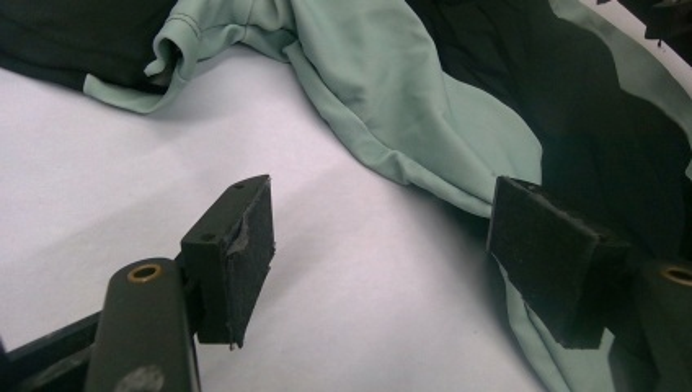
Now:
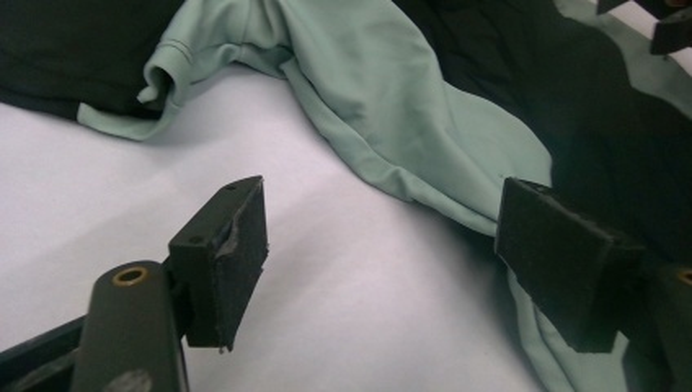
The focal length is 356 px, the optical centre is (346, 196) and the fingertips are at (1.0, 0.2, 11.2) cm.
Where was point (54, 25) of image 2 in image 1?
out of view
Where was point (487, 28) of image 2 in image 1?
[484, 24]
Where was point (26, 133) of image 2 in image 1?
[32, 101]
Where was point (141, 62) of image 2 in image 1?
[149, 35]
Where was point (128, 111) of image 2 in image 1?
[133, 85]
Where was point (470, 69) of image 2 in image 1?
[468, 61]
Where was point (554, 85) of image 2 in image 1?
[546, 81]
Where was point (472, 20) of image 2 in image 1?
[470, 15]
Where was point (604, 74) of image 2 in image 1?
[594, 74]
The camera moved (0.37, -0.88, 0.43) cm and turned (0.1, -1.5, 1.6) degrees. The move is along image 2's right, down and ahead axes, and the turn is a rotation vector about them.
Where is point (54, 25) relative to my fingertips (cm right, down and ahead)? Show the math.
Match in image 1: out of view, so can't triangulate
Estimated depth ≈ 15.0 cm
Right of the camera = (x - centre x) * depth / focal length = (54 - 346) * 15.0 / 356 = -12.3 cm
Down from the camera = (y - centre y) * depth / focal length = (25 - 196) * 15.0 / 356 = -7.2 cm
From the fingertips = (right, down, depth) - fingertips = (-12.3, -7.2, 15.0) - (1.0, 0.2, 11.2) = (-13.3, -7.4, 3.8) cm
Would closing now pinch that exact spot? no
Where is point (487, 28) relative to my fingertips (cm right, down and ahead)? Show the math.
Match in image 1: (484, 24)
Lens distortion: small
With the camera's turn undone = (484, 24) rotated by (-0.1, 1.5, -1.6) degrees = (490, 19)
Shift in y = 19 - 28 = -9 px, too small to triangulate
Estimated depth ≈ 23.5 cm
Right of the camera = (x - centre x) * depth / focal length = (487 - 346) * 23.5 / 356 = 9.3 cm
Down from the camera = (y - centre y) * depth / focal length = (28 - 196) * 23.5 / 356 = -11.1 cm
From the fingertips = (right, down, depth) - fingertips = (9.3, -11.1, 23.5) - (1.0, 0.2, 11.2) = (8.3, -11.3, 12.3) cm
Would closing now pinch that exact spot? no
